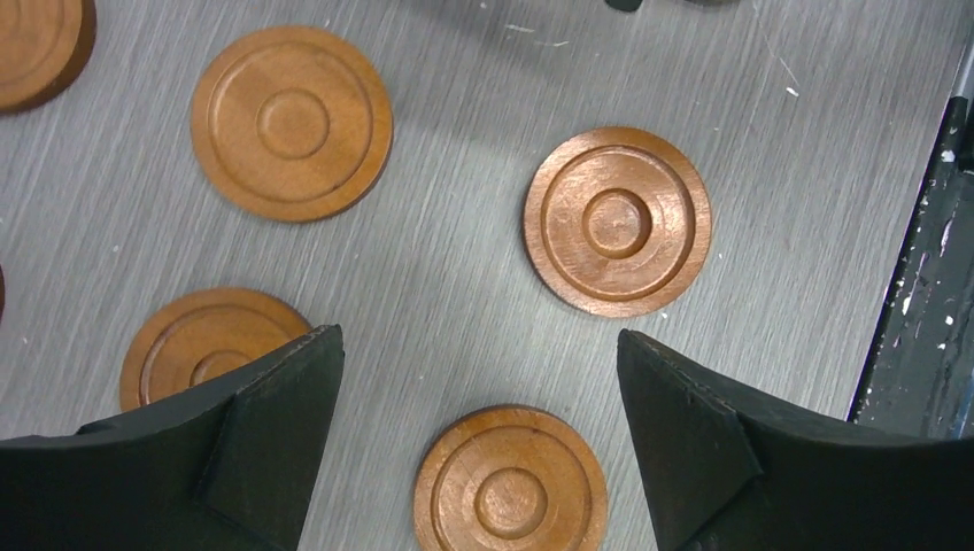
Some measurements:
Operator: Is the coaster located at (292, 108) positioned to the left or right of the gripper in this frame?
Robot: Left
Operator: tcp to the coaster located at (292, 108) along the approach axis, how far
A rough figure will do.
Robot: About 7 in
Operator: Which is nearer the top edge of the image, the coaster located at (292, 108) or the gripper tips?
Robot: The coaster located at (292, 108)
